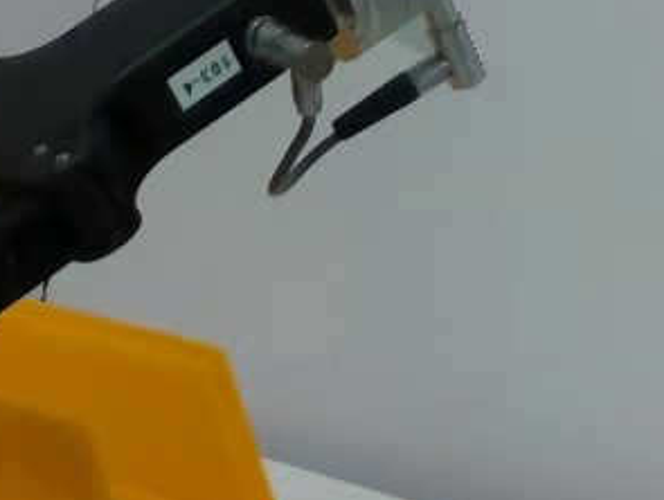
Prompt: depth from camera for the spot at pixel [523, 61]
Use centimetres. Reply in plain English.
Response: The camera sees the spot at pixel [523, 61] at a depth of 80.4 cm.

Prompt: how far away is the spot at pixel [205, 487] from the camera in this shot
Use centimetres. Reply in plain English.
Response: In this image, the depth of the spot at pixel [205, 487] is roughly 51.2 cm.

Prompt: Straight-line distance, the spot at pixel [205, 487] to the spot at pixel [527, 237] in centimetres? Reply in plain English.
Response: As the crow flies, the spot at pixel [205, 487] to the spot at pixel [527, 237] is 35.6 cm.

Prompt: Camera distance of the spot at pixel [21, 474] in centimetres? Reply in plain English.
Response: The z-distance from the camera to the spot at pixel [21, 474] is 38.6 cm.

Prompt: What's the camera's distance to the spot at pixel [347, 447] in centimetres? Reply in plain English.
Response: The distance between the lens and the spot at pixel [347, 447] is 84.3 cm.

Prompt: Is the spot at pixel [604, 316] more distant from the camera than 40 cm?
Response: yes

